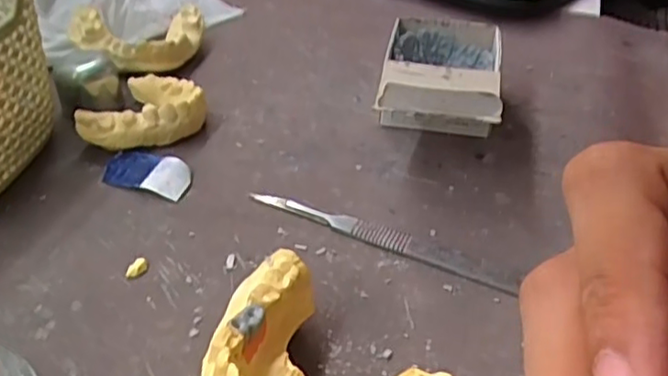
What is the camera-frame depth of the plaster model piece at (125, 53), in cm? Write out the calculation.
Edge pixels: (67, 33), (204, 31)
Physical size across the line of sight ≈ 7.6 cm
Apparent size = √((204 − 67)² + (33 − 31)²) = 137 px
Focal length ≈ 650 px
Depth = focal length × physical size ÷ apparent size = 650 × 7.6 ÷ 137 = 36.1 cm
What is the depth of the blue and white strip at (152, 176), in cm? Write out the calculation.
Edge pixels: (108, 162), (191, 183)
Physical size across the line of sight ≈ 3.8 cm
Apparent size = √((191 − 108)² + (183 − 162)²) = 86 px
Depth = focal length × physical size ÷ apparent size = 650 × 3.8 ÷ 86 = 28.7 cm
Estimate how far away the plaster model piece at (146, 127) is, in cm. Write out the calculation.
Edge pixels: (74, 117), (206, 105)
Physical size across the line of sight ≈ 6.4 cm
Apparent size = √((206 − 74)² + (117 − 105)²) = 133 px
Depth = focal length × physical size ÷ apparent size = 650 × 6.4 ÷ 133 = 31.3 cm
